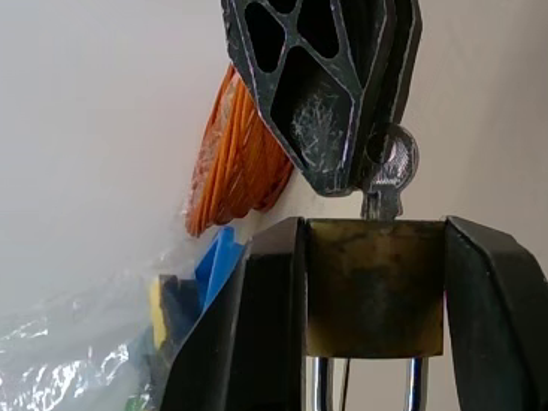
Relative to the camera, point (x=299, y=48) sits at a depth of 9.2 cm.
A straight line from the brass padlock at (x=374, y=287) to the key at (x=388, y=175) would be 1.9 cm long.
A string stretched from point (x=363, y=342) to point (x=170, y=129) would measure 66.6 cm.
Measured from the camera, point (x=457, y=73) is 27.2 cm away.
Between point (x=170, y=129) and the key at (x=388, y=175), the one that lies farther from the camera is point (x=170, y=129).
